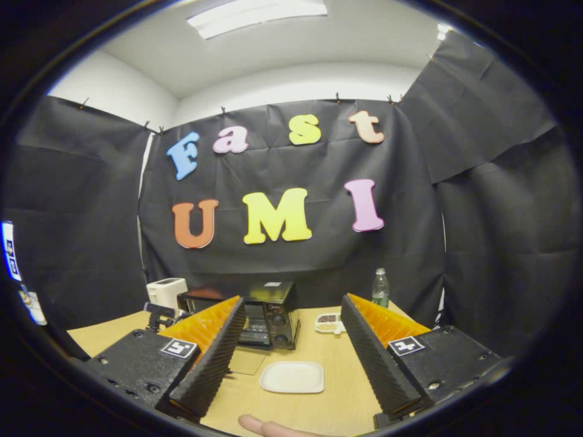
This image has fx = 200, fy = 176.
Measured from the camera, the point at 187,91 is 152 centimeters away.
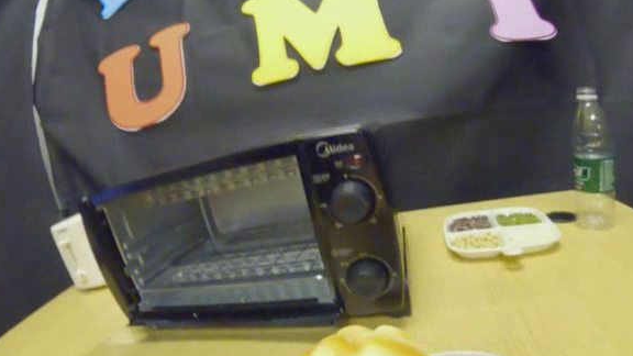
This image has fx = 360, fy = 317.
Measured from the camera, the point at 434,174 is 74 centimeters away.
